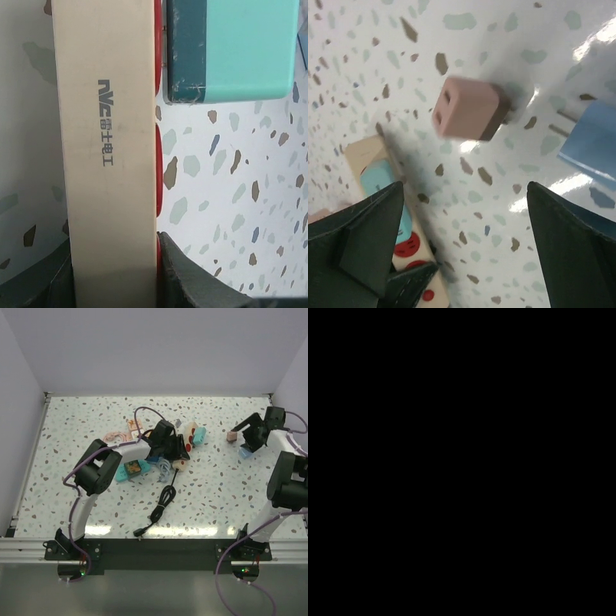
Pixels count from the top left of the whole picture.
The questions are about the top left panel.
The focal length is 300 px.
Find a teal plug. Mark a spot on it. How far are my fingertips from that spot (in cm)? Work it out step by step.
Where the fingertips would meet: pixel (123, 235), depth ≈ 14.8 cm
Teal plug: pixel (231, 47), depth ≈ 10.0 cm
Forward = object depth − fingertip depth = 10.0 − 14.8 = -4.8 cm
Right of the fingertips ≈ 3.9 cm
Down from the fingertips ≈ -7.1 cm
Straight-line distance = √(forward² + right² + down²) = √((-4.8)² + 3.9² + (-7.1)²) = 9.4 cm
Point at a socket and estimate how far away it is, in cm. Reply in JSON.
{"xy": [108, 152], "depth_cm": 8.9}
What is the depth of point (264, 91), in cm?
10.5
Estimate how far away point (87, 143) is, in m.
0.09
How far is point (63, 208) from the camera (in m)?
0.14
